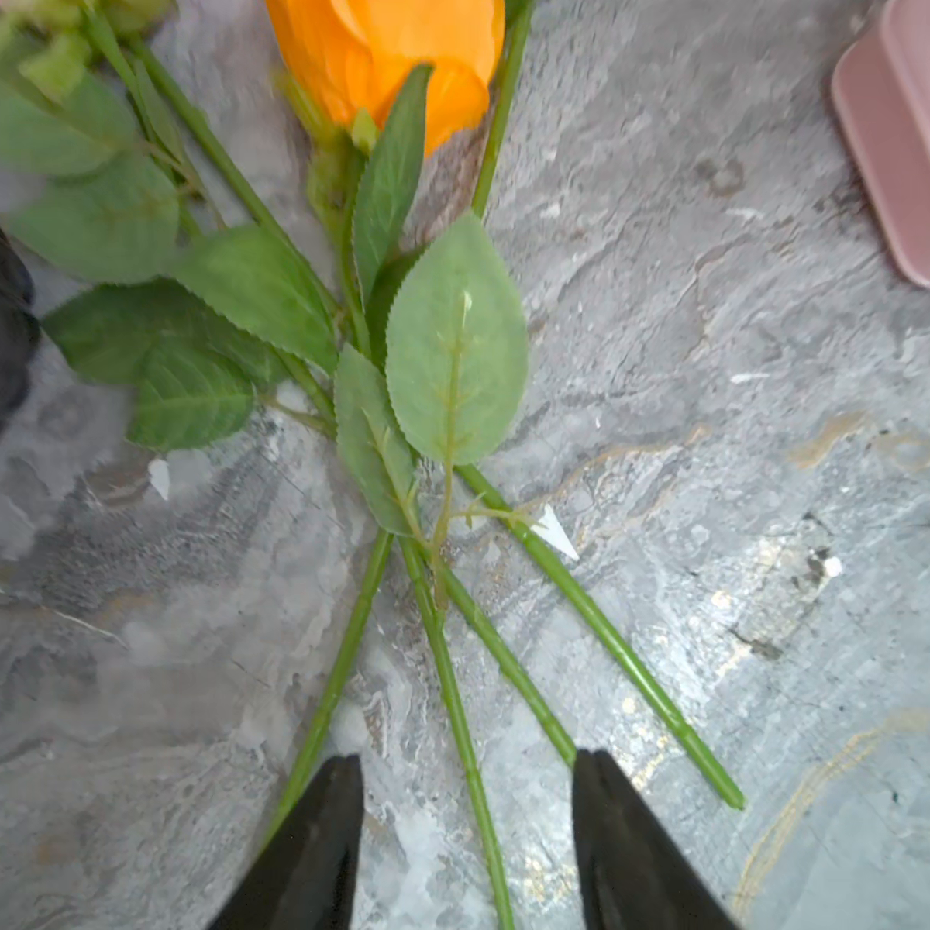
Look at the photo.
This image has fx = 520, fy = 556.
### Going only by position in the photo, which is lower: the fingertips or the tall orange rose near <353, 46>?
The fingertips are lower in the photo.

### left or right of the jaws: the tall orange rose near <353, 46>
I'd say left.

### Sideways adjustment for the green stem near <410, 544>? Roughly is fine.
For the green stem near <410, 544>: 2 cm left.

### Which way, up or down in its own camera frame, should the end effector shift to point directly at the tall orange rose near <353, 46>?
Needs to go up.

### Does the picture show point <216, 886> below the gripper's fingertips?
Yes.

